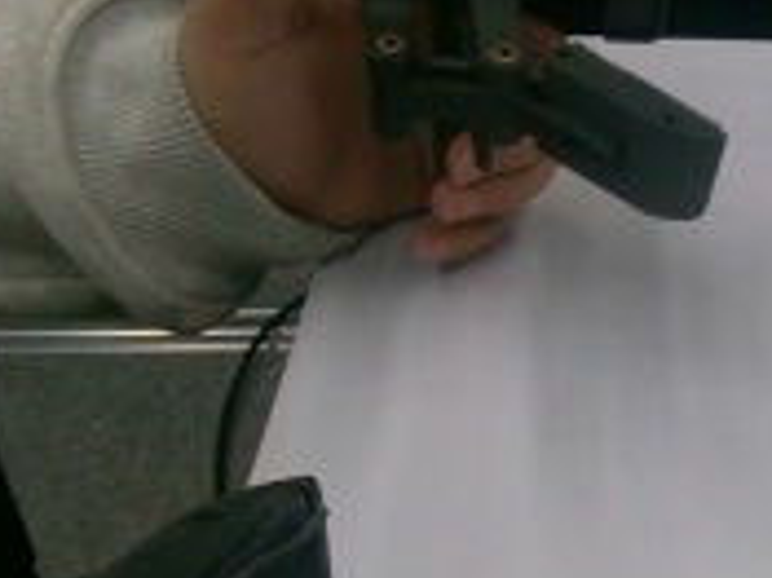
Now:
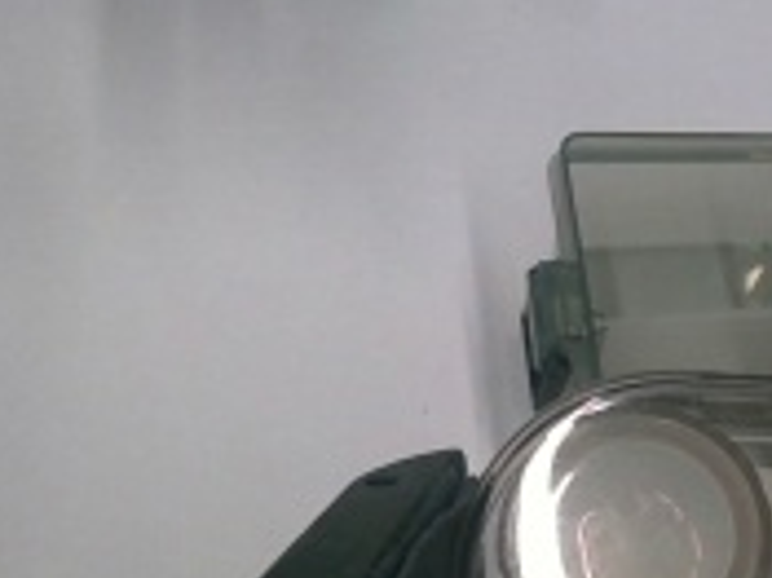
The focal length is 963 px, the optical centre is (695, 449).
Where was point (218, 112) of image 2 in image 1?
[641, 499]
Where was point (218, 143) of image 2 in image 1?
[643, 529]
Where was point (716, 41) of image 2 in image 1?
out of view
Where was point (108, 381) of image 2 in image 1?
out of view
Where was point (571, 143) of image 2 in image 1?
out of view
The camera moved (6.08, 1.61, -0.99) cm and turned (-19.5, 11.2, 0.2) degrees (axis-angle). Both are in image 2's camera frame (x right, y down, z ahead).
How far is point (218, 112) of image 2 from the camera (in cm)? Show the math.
Match in image 1: (641, 499)
Lens distortion: small
With the camera's turn undone = (641, 499) rotated by (19.5, -11.2, -0.2) degrees = (439, 159)
Parallax in x = 439 − 218 = 221 px
Pixels from centre = 439 − 695 = -256 px
Depth = (focal length × move right − pixels from centre × move ahead) / parallax = (963 × 6.08 − (-256) × (-0.99)) / 221 = (5855.04 − 253.44) / 221 = 5601.6 / 221 = 25.3 cm
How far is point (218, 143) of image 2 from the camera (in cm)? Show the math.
Match in image 1: (643, 529)
Lens distortion: small
With the camera's turn undone = (643, 529) rotated by (19.5, -11.2, -0.2) degrees = (443, 192)
Parallax in x = 443 − 218 = 225 px
Pixels from centre = 443 − 695 = -252 px
Depth = (focal length × move right − pixels from centre × move ahead) / parallax = (963 × 6.08 − (-252) × (-0.99)) / 225 = (5855.04 − 249.48) / 225 = 5605.56 / 225 = 24.9 cm
